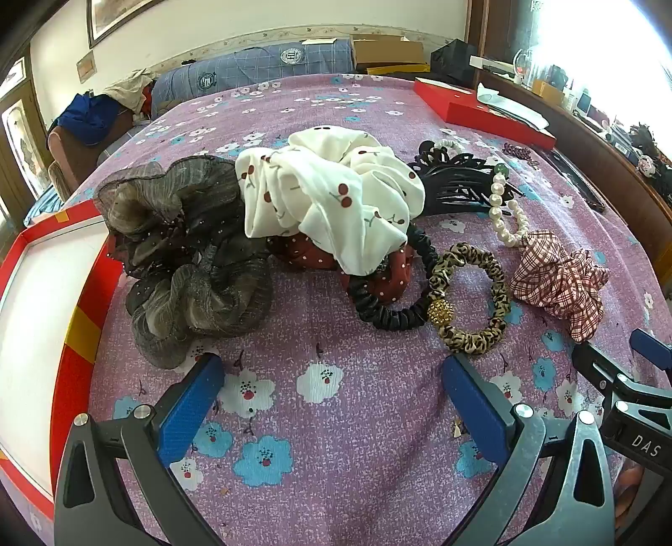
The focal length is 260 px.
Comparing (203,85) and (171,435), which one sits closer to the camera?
(171,435)

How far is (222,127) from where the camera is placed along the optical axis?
0.982ft

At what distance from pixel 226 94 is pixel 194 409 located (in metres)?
0.617

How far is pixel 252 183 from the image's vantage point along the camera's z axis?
0.091m

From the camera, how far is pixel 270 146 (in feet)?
0.805

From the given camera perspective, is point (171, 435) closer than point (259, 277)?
Yes

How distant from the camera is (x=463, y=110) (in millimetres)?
294

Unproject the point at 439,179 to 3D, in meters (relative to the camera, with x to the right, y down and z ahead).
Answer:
(0.069, -0.067, 0.151)

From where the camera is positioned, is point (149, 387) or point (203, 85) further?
point (203, 85)

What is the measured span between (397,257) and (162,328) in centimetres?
11.7

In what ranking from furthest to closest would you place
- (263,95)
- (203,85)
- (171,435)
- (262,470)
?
(203,85) → (263,95) → (262,470) → (171,435)

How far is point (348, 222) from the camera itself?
84 millimetres

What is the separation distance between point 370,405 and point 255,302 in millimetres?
72

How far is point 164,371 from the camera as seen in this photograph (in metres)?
0.107

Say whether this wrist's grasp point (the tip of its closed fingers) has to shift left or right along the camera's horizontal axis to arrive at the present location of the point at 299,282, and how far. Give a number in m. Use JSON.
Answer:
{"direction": "left", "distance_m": 0.019}

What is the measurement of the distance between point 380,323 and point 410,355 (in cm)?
2.1

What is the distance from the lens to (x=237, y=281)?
4.49 inches

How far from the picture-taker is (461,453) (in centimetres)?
8.5

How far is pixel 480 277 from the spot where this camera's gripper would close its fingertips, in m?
0.098

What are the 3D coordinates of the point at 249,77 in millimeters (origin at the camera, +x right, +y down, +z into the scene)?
(-510, -1220, 1130)

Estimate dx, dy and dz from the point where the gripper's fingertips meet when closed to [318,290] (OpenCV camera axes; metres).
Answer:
(-0.008, -0.030, 0.007)

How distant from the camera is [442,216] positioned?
175 millimetres

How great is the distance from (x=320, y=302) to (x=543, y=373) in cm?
13.4

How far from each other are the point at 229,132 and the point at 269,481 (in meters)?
0.366

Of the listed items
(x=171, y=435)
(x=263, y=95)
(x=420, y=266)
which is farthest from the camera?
(x=263, y=95)

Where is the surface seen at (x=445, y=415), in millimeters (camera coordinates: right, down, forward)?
(49, 60, 97)

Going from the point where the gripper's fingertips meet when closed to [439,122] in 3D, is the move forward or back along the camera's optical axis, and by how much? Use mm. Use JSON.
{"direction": "forward", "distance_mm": 183}
